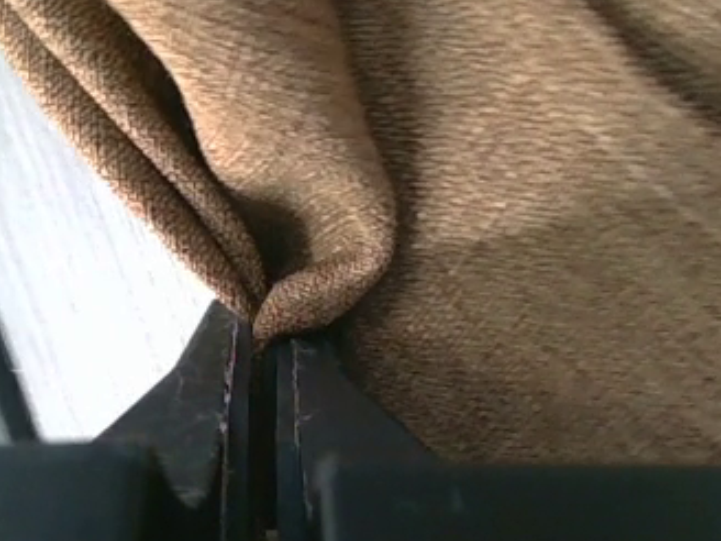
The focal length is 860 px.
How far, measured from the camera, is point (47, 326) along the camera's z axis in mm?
256

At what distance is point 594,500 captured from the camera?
0.034 meters

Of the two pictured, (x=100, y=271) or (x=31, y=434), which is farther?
(x=31, y=434)

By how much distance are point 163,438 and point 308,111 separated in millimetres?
48

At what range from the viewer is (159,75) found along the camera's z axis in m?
0.126

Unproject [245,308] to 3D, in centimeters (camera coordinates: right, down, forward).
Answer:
(-1.8, 0.6, 13.2)

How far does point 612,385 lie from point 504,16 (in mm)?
48

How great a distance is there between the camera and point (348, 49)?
4.70 inches

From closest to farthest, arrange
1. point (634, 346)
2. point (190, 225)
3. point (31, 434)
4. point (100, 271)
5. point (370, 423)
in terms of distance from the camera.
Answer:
point (370, 423) → point (634, 346) → point (190, 225) → point (100, 271) → point (31, 434)

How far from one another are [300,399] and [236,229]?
3.9 centimetres

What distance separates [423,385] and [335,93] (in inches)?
1.75

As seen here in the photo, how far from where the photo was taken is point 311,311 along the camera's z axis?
0.411 feet

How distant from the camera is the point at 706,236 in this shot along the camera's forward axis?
99 mm

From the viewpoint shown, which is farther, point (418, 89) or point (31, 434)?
point (31, 434)

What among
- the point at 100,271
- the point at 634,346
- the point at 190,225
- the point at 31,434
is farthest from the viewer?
the point at 31,434

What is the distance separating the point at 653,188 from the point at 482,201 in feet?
0.073

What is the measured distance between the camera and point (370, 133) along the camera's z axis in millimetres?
119

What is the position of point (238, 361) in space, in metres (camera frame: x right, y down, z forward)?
(-0.016, 0.012, 0.114)

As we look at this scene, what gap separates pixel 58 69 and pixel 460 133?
6.3 centimetres

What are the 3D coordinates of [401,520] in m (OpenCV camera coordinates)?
(0.002, 0.011, 0.041)

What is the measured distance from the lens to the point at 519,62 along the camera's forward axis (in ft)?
0.347

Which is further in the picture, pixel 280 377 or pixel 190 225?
pixel 190 225

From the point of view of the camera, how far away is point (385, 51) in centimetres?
11.7
